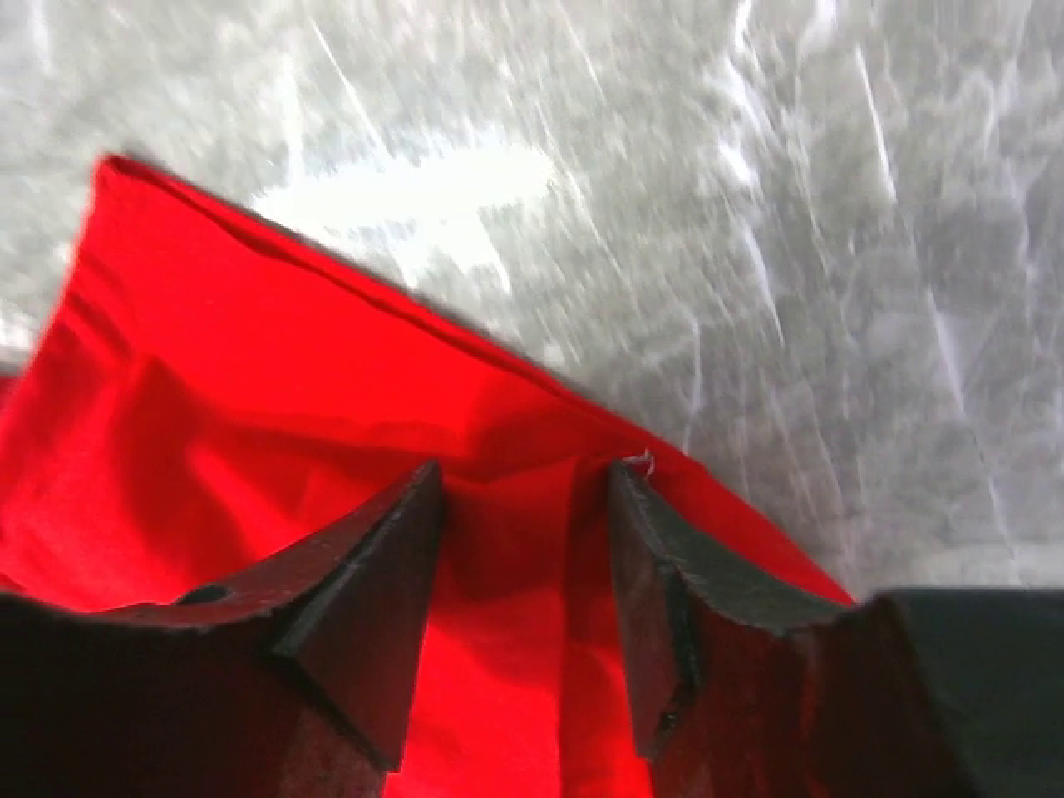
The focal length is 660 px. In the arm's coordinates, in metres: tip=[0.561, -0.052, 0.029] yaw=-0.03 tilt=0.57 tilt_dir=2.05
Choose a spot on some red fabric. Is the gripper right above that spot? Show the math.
Red fabric: at (226, 386)
Where the gripper would land: (522, 475)
Gap right in the picture ≈ -0.083 m
Gap up in the picture ≈ 0.011 m
Picture right, in the arm's axes = (cos(yaw), sin(yaw)) = (cos(-0.03), sin(-0.03)) = (1.000, -0.030)
Picture up, in the arm's axes = (-sin(yaw), cos(yaw)) = (0.030, 1.000)
Move = gap right × picture right + gap up × picture up = -0.083 × (1.000, -0.030) + 0.011 × (0.030, 1.000) = (-0.083, 0.013) m
New position = tip + move = (0.561, -0.052) + (-0.083, 0.013) = (0.478, -0.039) m
Distance to move = √((-0.083)² + 0.013²) = 0.084 m
Lined up (within 0.02 m)? 0.084 ≥ 0.02, so no
